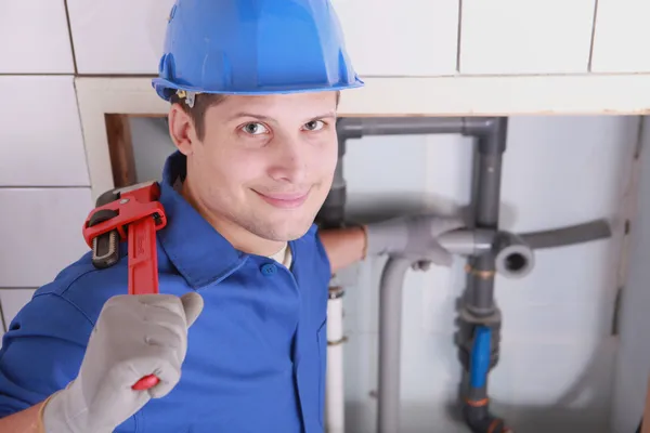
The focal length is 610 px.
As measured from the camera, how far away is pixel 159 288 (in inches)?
31.4

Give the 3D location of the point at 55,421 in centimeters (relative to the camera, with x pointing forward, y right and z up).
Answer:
(60, -27, -20)

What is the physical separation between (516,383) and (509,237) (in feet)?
1.55

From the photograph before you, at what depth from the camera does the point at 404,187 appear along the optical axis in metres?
1.38

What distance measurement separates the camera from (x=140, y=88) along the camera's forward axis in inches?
40.3

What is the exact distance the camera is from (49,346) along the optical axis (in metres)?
0.70

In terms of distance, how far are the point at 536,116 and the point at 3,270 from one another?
1.12 m

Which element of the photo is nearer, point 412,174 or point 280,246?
point 280,246

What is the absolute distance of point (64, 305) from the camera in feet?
2.41

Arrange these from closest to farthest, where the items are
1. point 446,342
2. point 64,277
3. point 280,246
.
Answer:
point 64,277
point 280,246
point 446,342

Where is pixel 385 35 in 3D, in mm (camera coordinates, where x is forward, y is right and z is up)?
(989, 97, 294)

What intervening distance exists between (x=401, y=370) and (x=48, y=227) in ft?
2.96

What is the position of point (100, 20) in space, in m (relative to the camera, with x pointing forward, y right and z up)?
(0.99, -0.36, 0.32)

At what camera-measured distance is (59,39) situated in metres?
1.00

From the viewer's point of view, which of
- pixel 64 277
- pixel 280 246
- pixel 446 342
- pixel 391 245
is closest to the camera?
pixel 64 277

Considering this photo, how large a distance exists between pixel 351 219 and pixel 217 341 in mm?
625

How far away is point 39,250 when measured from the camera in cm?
114

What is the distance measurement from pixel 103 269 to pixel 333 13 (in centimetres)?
45

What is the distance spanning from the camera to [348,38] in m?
0.99

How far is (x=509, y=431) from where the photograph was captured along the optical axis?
4.91ft

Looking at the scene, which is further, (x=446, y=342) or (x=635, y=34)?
(x=446, y=342)

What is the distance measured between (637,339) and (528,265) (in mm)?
336

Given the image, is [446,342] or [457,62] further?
[446,342]
